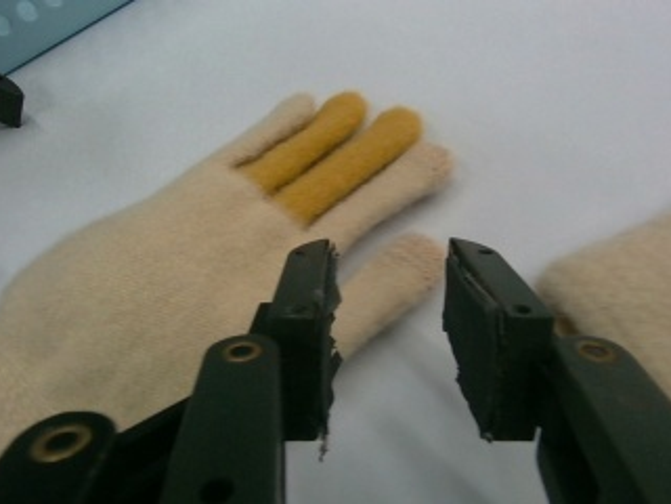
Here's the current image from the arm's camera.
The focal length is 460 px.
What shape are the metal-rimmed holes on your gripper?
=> Round, like small rings.
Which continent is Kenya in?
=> Kenya is in Africa.
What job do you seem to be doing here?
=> I seem to be reaching down to pick up a glove from the table.
How much farther into the scene does the spot at pixel (506, 171) lie than the spot at pixel (571, 345)?
=> about 92 millimeters
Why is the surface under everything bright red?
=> It isn't red; it's a pale whitish colour.
